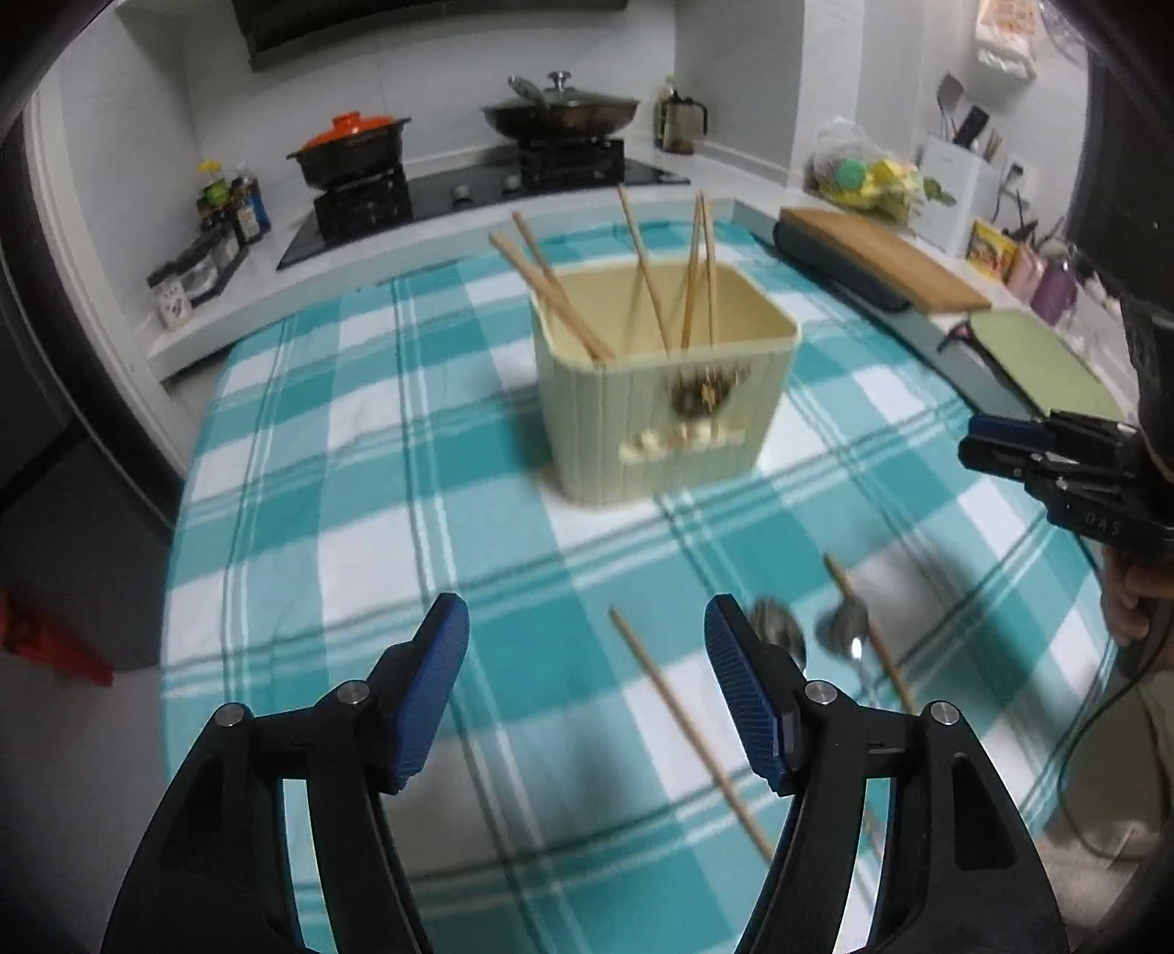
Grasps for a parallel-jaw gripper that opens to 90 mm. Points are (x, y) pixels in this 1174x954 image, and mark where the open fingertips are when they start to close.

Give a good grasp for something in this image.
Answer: [[822, 598], [867, 664]]

